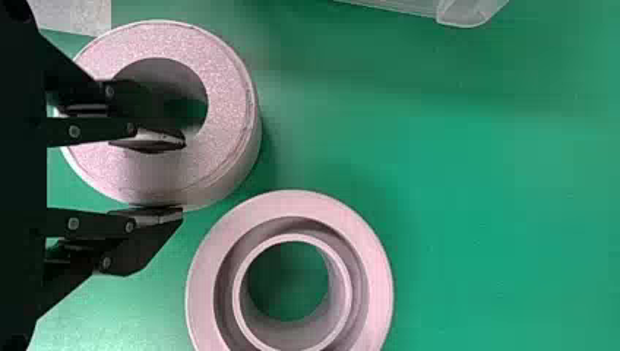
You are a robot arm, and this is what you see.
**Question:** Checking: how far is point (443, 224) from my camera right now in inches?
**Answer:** ~8.5 inches.

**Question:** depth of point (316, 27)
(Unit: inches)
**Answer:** ~8.9 inches.

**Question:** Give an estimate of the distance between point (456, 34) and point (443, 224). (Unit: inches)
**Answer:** ~5.7 inches.

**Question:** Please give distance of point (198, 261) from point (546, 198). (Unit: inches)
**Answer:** ~9.4 inches.

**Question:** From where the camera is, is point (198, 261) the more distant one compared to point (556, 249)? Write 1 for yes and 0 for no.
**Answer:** 0

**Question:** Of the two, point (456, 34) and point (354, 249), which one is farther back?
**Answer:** Point (456, 34).

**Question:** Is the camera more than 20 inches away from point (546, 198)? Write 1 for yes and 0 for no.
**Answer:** 0

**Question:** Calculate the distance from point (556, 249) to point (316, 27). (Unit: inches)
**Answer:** ~9.2 inches.

